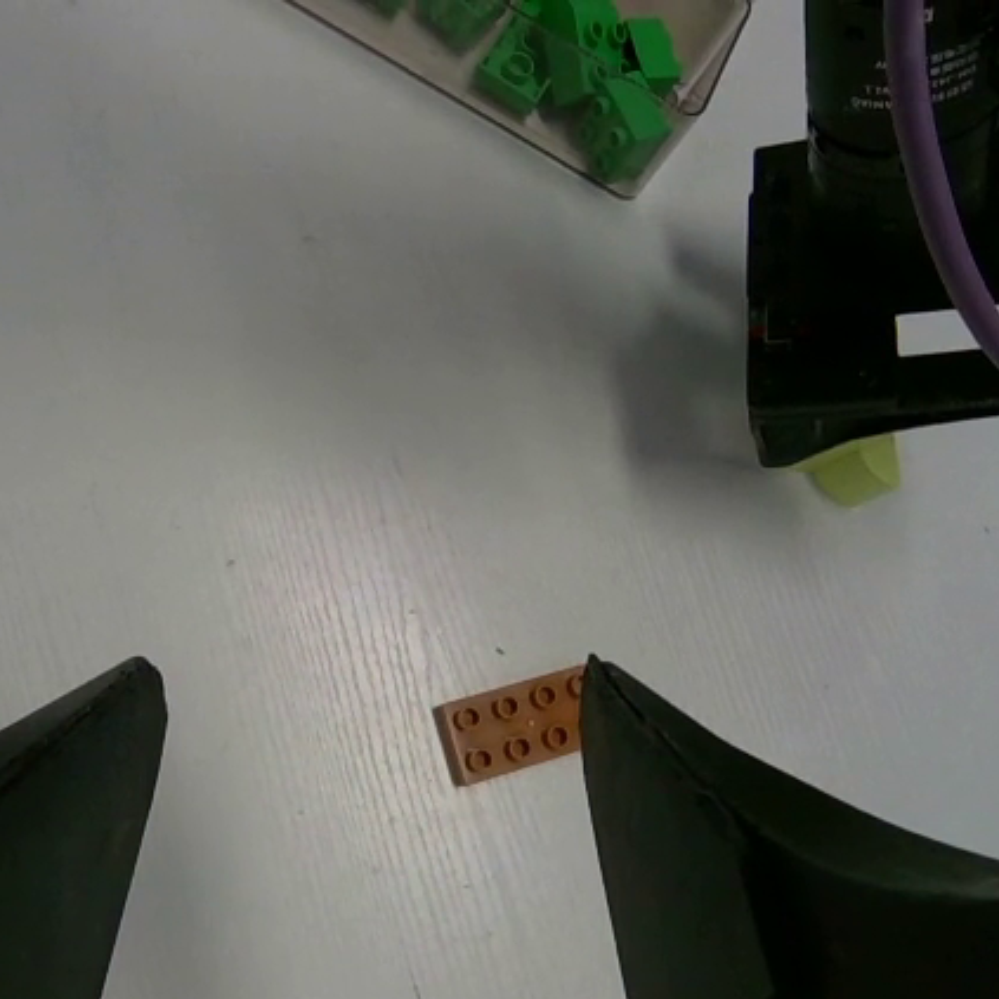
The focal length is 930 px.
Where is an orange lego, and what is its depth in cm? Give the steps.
Position in the image: (506, 730)
Edge pixels: (507, 685), (530, 765)
Size in pixels = √((530 - 507)² + (765 - 685)²) = 83 px
Physical size ≈ 3.1 cm
Depth = focal length × physical size / size in pixels = 930 × 3.1 / 83 = 34.7 cm
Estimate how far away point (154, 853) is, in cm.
32.0
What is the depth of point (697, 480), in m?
0.41
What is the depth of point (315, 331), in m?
0.38
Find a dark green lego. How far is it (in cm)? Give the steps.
Position in the image: (511, 76)
Edge pixels: (491, 47), (547, 87)
Size in pixels = √((547 - 491)² + (87 - 47)²) = 69 px
Physical size ≈ 3.1 cm
Depth = focal length × physical size / size in pixels = 930 × 3.1 / 69 = 41.8 cm
